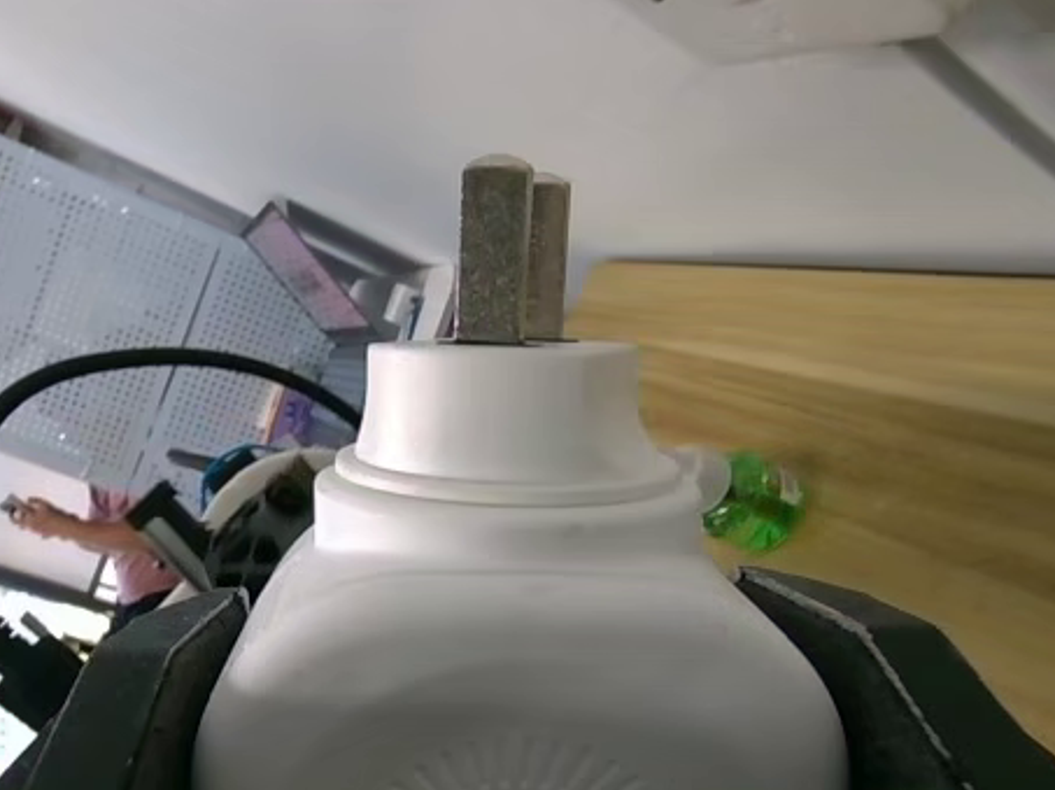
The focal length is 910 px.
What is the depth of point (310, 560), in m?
0.087
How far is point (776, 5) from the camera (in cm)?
20.7
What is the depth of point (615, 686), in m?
0.073
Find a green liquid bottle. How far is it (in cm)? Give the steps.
Position in the image: (758, 495)
Edge pixels: (752, 453), (752, 551)
Size in pixels = 551 - 453 = 98 px
True size ≈ 4.6 cm
Distance from the camera = focal length × true size / size in pixels = 910 × 4.6 / 98 = 42.7 cm
